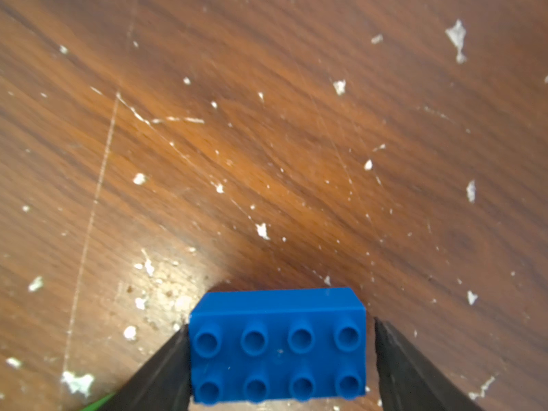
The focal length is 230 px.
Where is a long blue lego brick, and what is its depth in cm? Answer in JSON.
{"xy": [278, 344], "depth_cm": 8.0}
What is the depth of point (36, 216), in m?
0.096
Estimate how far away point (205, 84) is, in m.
0.096
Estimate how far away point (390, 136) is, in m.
0.099
